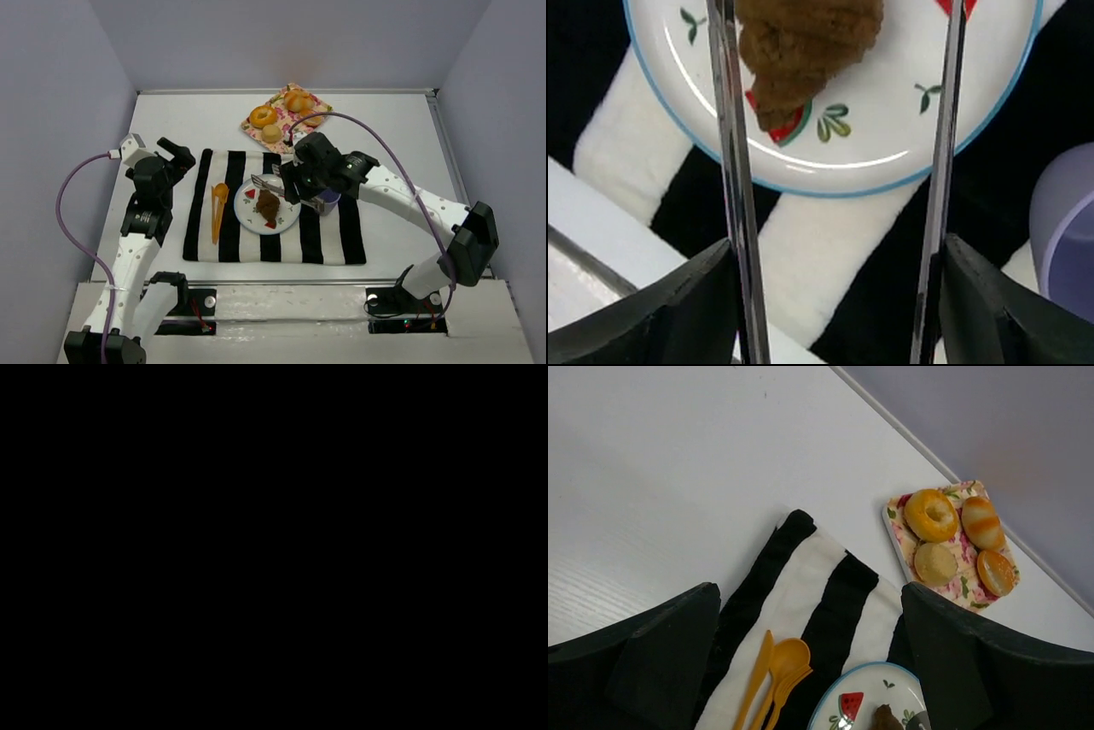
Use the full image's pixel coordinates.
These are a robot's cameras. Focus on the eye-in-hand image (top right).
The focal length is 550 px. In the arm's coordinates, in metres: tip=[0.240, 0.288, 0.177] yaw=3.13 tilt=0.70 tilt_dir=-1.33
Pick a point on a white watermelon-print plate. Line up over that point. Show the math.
White watermelon-print plate: pixel (994, 49)
Spot straight below the gripper: (903, 163)
Offset right in the image ≈ 0.043 m
Offset up in the image ≈ 0.057 m
Image right, in the arm's axes = (cos(yaw), sin(yaw)) = (cos(3.13), sin(3.13)) = (-1.000, 0.012)
Image up, in the arm's axes = (-sin(yaw), cos(yaw)) = (-0.012, -1.000)
Move = offset right × image right + offset up × image up = 0.043 × (-1.000, 0.012) + 0.057 × (-0.012, -1.000) = (-0.044, -0.056) m
Goal = tip + move = (0.240, 0.288) + (-0.044, -0.056) = (0.196, 0.232) m
Distance to move = √((-0.044)² + (-0.056)²) = 0.071 m
Lined up to begin with (within 0.02 m)? 0.071 ≥ 0.02, so no
